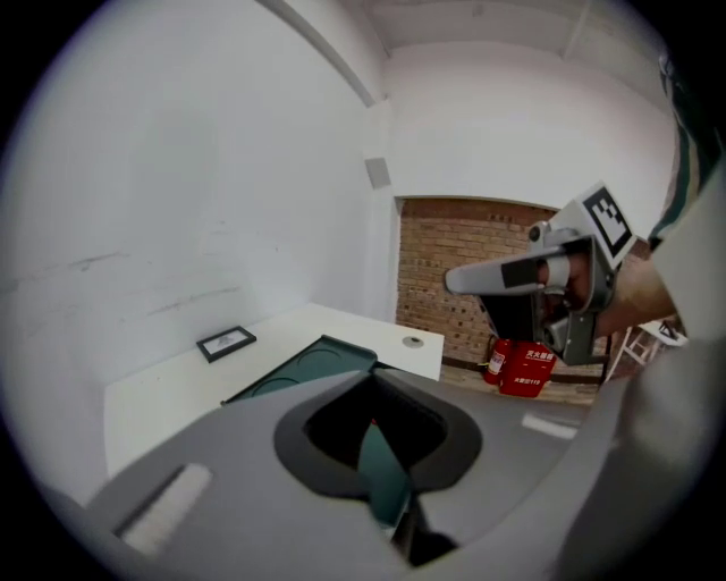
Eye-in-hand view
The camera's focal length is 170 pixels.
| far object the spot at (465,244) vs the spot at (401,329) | the spot at (465,244) |
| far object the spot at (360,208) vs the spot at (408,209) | the spot at (408,209) |
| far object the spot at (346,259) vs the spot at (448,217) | the spot at (448,217) |
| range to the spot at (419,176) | 105.1 centimetres |
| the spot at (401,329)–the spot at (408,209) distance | 108.1 centimetres |
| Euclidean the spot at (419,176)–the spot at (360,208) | 49.4 centimetres |
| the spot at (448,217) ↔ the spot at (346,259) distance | 84.2 centimetres |
